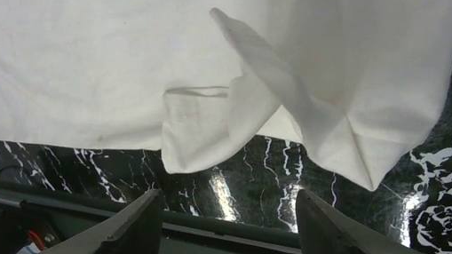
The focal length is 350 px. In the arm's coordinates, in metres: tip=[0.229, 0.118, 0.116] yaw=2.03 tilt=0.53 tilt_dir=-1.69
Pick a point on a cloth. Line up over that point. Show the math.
Cloth: at (83, 43)
Spot straight below the gripper: (301, 98)
Gap right in the image ≈ -0.185 m
Gap up in the image ≈ 0.014 m
Image right, in the arm's axes = (cos(yaw), sin(yaw)) = (cos(2.03), sin(2.03)) = (-0.443, 0.896)
Image up, in the arm's axes = (-sin(yaw), cos(yaw)) = (-0.896, -0.443)
Move = gap right × image right + gap up × image up = -0.185 × (-0.443, 0.896) + 0.014 × (-0.896, -0.443) = (0.069, -0.172) m
Target = tip + move = (0.229, 0.118) + (0.069, -0.172) = (0.298, -0.054) m
Length of the move = √(0.069² + (-0.172)²) = 0.185 m
Lined up before the move (within 0.02 m)? 0.185 ≥ 0.02, so no
